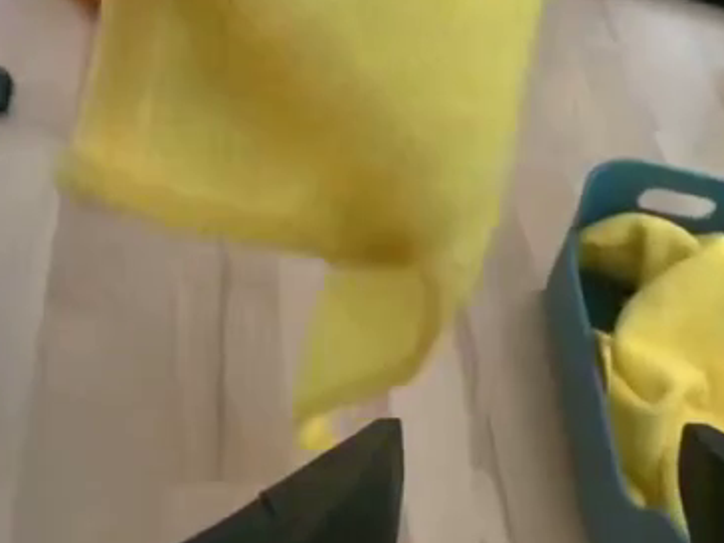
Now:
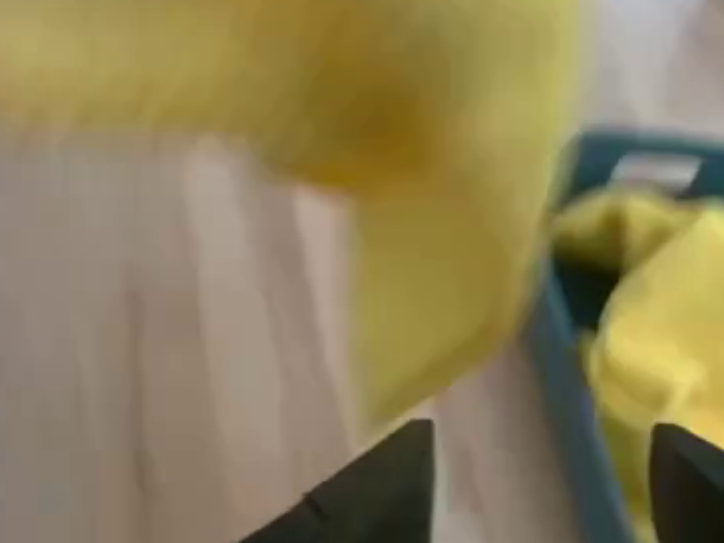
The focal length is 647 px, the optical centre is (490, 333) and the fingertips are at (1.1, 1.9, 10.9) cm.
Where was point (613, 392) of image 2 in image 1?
[619, 385]
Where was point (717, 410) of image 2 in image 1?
[709, 410]
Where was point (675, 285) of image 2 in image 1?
[684, 300]
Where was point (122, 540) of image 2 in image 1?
[195, 457]
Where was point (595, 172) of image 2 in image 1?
[620, 200]
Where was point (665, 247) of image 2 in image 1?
[679, 266]
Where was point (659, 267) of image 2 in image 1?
[672, 283]
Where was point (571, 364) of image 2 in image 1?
[591, 353]
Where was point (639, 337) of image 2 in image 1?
[648, 340]
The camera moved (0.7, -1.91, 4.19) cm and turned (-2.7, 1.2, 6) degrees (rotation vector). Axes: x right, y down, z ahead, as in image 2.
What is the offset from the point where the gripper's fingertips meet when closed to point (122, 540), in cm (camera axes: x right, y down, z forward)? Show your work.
Same point in image 1: (195, 457)
Lens distortion: small
Without the rotation = (195, 457) rotated by (2.7, -1.2, -6) degrees = (194, 458)
Shift in y = 458 − 540 = -82 px
Pixels from centre = 458 − 333 = 125 px
Depth = (focal length × move down − pixels from centre × move ahead) / shift = (647 × (-1.91) − 125 × 4.19) / (-82) = (-1235.77 − 523.75) / (-82) = -1759.52 / (-82) = 21.5 cm
Right of the camera ≈ -12.4 cm
Down from the camera ≈ 6.9 cm
Offset = (right, down, depth) − fingertips = (-12.4, 6.9, 21.5) − (1.1, 1.9, 10.9) = (-13.5, 5.0, 10.6) cm
Between the fingers? no
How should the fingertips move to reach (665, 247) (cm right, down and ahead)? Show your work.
Same point in image 1: (679, 266)
Lens distortion: small
Without the rotation = (679, 266) rotated by (2.7, -1.2, -6) degrees = (656, 217)
Shift in y = 217 − 247 = -30 px
Pixels from centre = 217 − 333 = -116 px
Depth = (focal length × move down − pixels from centre × move ahead) / shift = (647 × (-1.91) − (-116) × 4.19) / (-30) = (-1235.77 − (-486.04)) / (-30) = -749.73 / (-30) = 25.0 cm
Right of the camera = (x − centre x) × depth / focal length = (665 − 490) × 25.0 / 647 = 6.8 cm
Down from the camera = (y − centre y) × depth / focal length = (247 − 333) × 25.0 / 647 = -3.3 cm
Offset = (right, down, depth) − fingertips = (6.8, -3.3, 25.0) − (1.1, 1.9, 10.9) = (5.7, -5.2, 14.1) cm
Between the fingers? no
